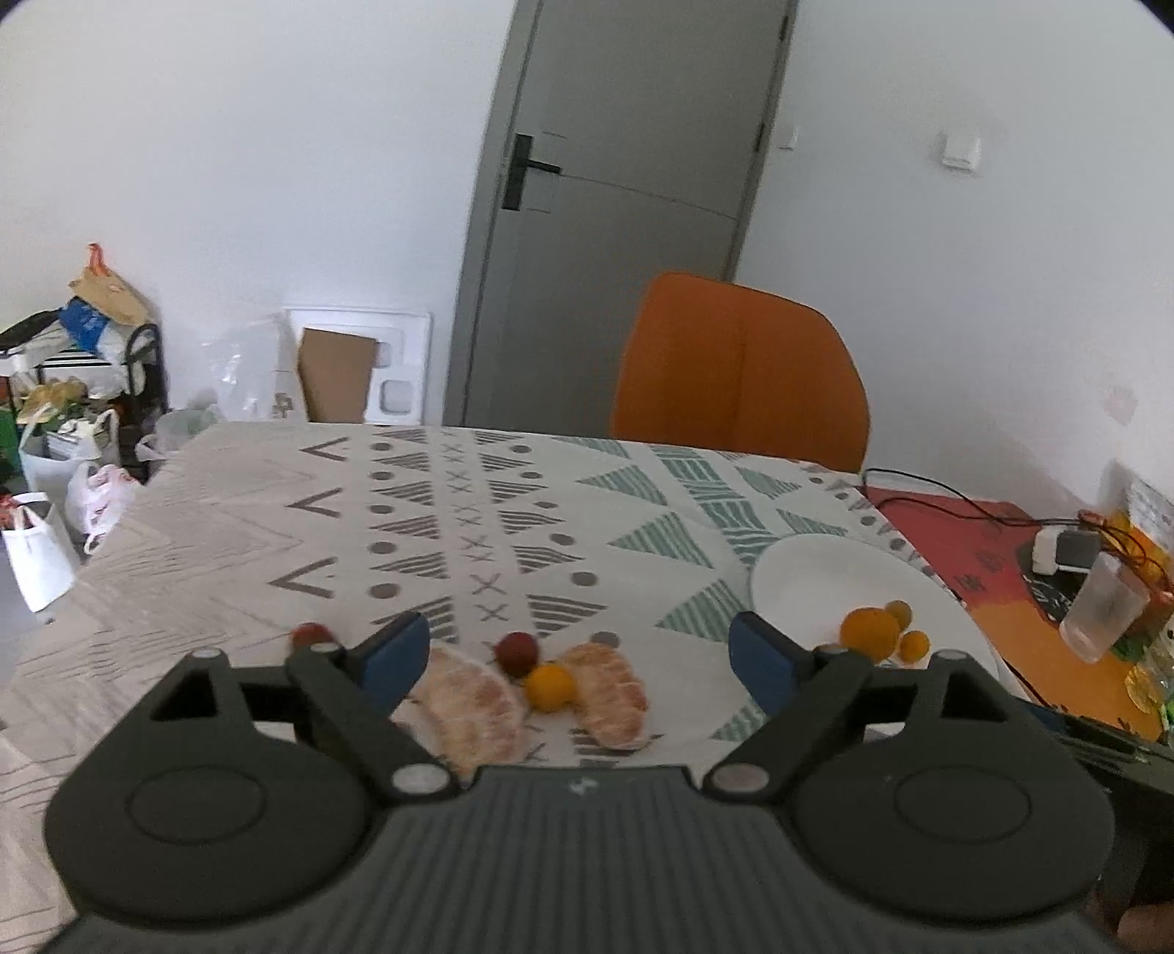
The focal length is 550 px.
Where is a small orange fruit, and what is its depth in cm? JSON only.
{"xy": [551, 687], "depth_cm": 25.8}
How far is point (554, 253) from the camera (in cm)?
155.1
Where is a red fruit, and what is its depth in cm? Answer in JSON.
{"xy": [516, 654], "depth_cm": 27.5}
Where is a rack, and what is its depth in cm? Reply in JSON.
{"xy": [159, 370], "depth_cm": 136.3}
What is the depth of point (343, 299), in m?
1.469
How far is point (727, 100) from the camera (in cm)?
137.7
